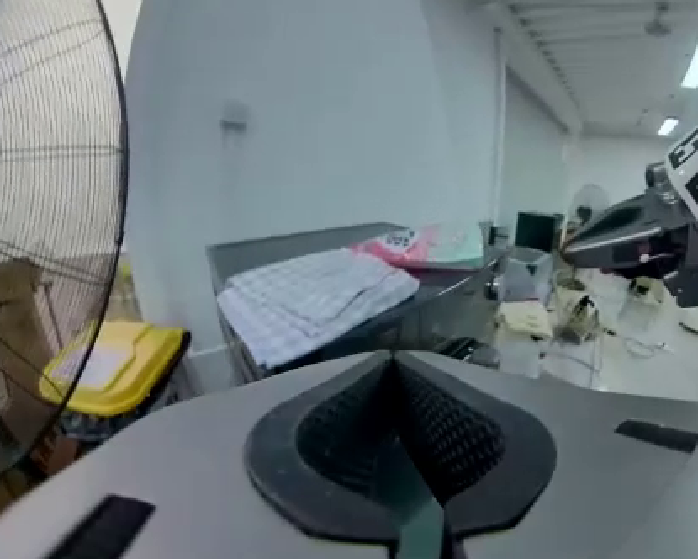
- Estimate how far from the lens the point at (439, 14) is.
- Roughly 0.977 metres from the viewpoint.
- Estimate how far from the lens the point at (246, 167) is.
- Roughly 0.843 metres from the viewpoint.
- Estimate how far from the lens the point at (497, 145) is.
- Roughly 1.712 metres from the viewpoint.
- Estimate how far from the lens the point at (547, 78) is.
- Roughly 1.946 metres from the viewpoint.
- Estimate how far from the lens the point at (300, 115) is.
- Roughly 0.866 metres from the viewpoint.
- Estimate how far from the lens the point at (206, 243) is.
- Roughly 0.862 metres from the viewpoint.
